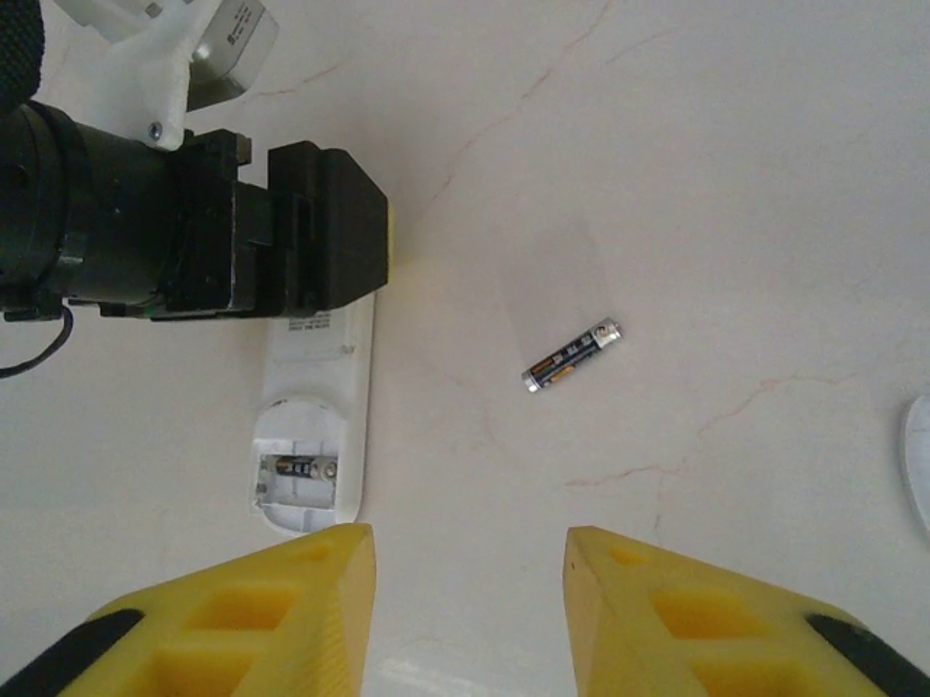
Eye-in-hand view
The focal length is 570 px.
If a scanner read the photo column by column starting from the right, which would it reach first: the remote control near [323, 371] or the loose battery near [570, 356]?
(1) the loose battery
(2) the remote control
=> 1
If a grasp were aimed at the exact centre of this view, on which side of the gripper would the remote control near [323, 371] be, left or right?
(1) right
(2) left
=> 2
